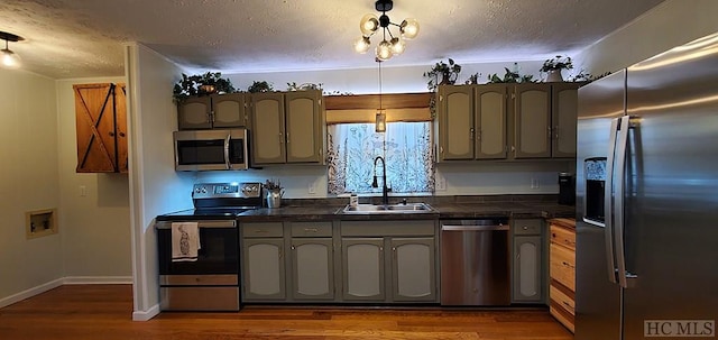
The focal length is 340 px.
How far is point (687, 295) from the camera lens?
1182mm

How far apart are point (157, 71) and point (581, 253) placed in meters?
3.51

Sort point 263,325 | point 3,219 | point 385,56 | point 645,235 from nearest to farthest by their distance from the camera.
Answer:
point 645,235 → point 385,56 → point 263,325 → point 3,219

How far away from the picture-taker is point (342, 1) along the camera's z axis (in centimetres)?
216

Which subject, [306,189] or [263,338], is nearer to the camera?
[263,338]

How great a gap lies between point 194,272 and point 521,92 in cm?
336

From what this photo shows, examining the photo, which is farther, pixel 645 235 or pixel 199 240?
pixel 199 240

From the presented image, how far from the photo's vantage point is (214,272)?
117 inches

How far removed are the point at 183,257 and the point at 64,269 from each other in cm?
206

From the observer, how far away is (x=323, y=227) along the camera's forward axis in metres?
2.97

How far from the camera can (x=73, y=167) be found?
3820 millimetres

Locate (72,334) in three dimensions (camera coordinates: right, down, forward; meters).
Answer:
(-2.26, 1.30, 2.66)

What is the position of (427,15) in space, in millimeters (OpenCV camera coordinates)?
(488, -1096, 2387)

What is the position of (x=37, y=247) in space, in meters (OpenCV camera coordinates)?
(-3.41, 0.82, 3.58)

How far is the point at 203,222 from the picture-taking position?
295cm

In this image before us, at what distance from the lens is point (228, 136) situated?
3219 mm

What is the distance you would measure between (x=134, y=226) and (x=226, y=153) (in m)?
0.96

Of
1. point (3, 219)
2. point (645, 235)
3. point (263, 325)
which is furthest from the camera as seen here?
point (3, 219)

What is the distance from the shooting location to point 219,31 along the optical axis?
2602mm

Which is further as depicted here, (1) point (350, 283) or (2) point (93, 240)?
(2) point (93, 240)

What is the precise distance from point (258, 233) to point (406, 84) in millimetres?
2103

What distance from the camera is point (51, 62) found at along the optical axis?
3225 millimetres

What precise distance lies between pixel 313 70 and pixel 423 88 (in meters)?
1.19
